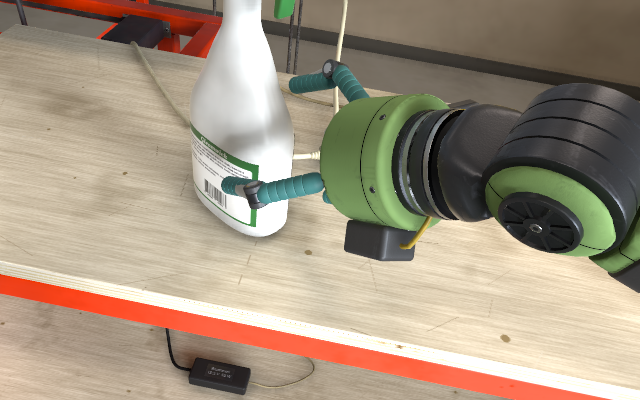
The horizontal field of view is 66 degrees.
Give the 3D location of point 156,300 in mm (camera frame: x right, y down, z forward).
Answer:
(-132, 81, 401)

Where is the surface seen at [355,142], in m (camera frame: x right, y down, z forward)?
(0.021, -0.033, 0.288)

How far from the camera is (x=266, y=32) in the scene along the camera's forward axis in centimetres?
303.4

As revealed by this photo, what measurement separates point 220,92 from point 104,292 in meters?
0.189

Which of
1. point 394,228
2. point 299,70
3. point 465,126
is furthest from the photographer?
point 299,70

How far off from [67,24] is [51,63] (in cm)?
256.9

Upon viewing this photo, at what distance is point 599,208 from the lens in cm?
19.9

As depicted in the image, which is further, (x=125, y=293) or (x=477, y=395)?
(x=477, y=395)

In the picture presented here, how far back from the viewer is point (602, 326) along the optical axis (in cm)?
42.3

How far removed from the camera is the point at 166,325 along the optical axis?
1.393 feet

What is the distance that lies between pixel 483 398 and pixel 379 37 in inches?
91.29

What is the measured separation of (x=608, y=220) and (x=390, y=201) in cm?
11.1

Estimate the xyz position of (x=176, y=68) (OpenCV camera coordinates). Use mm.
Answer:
(-193, -177, 668)

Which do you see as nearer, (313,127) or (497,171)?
(497,171)

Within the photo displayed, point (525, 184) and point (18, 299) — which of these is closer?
point (525, 184)

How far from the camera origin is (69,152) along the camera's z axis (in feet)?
1.678

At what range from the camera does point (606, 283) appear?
18.18 inches

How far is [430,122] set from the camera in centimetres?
26.8

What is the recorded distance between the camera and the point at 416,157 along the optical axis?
0.264 meters

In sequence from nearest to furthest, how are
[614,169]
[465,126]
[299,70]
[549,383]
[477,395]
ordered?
[614,169]
[465,126]
[549,383]
[477,395]
[299,70]

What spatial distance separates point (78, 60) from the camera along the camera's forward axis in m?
0.653

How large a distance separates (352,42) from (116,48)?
246.4 cm

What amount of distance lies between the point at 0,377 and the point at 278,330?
0.930m
